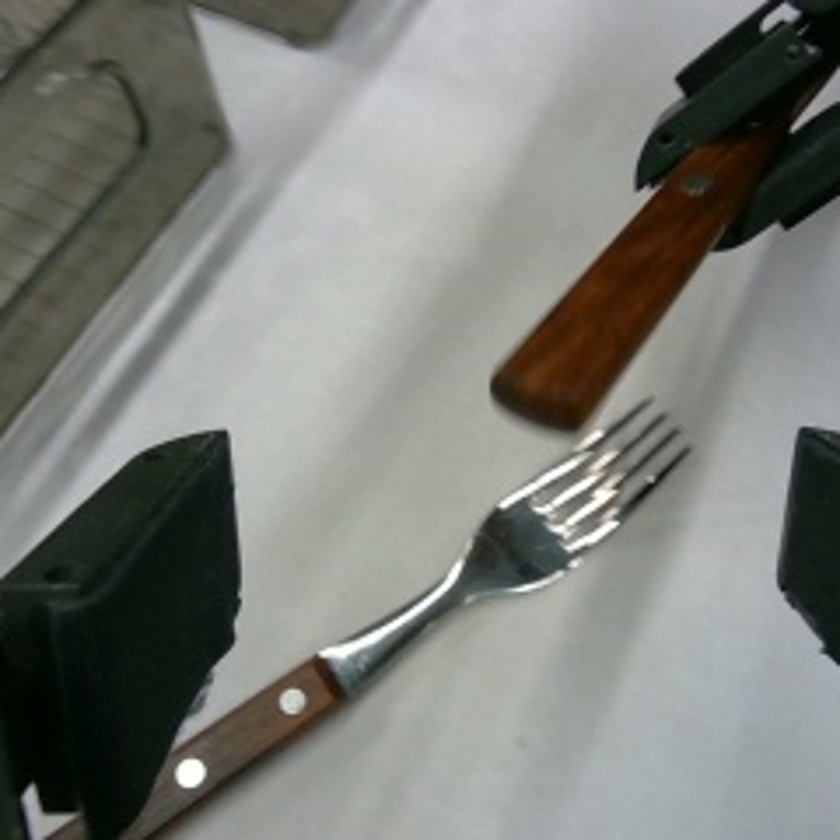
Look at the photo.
A gripper closing on the wooden handle @ x=561, y=369 needs an opening of about 1.5 cm.
From where the picture was taken, the fork @ x=572, y=505 is about 20.4 cm away.
The estimated depth of the wooden handle @ x=561, y=369 from the camera is 12.0 cm.
The fork @ x=572, y=505 and the wooden handle @ x=561, y=369 are 9.1 cm apart.
